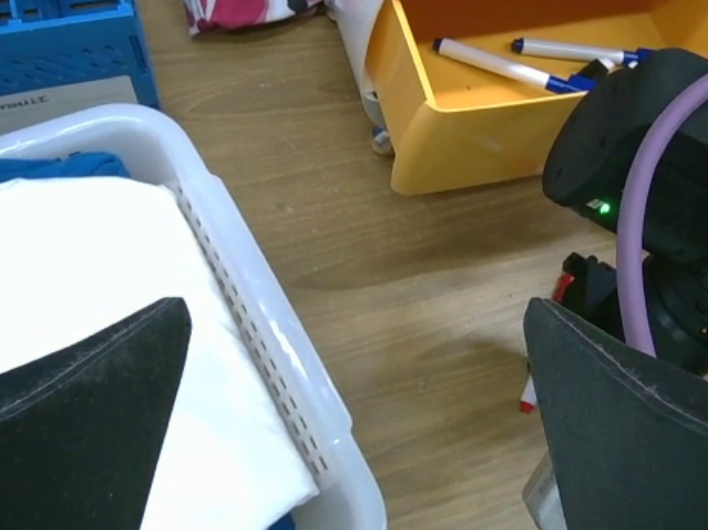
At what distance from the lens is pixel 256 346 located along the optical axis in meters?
0.298

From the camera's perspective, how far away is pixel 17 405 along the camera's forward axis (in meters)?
0.086

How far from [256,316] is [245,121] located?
0.201m

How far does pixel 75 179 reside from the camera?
0.969 ft

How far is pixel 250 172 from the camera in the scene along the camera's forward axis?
1.396 ft

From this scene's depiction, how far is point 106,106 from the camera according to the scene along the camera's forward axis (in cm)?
31.0

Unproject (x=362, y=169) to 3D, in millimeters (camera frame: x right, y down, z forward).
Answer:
(7, -70, 438)

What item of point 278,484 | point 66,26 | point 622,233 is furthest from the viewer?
point 66,26

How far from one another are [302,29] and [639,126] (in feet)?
1.125

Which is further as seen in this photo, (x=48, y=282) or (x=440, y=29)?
(x=440, y=29)

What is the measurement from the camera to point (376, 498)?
26.5cm

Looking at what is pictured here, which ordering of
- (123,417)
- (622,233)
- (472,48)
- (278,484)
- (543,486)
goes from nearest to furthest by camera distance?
(123,417) → (622,233) → (543,486) → (278,484) → (472,48)

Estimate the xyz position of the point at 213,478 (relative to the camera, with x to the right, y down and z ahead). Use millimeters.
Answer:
(-59, 90, 258)

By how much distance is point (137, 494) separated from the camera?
0.124 m

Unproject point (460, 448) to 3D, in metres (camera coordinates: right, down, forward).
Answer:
(0.068, 0.115, 0.380)

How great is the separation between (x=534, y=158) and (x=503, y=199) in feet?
0.429

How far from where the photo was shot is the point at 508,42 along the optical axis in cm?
36.7

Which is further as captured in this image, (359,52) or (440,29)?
(440,29)

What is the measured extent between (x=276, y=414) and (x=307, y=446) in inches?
0.87

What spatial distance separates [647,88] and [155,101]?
0.292 meters

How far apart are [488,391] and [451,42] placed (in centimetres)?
22.3

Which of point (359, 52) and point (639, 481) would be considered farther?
point (359, 52)

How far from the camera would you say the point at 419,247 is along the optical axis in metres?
0.423
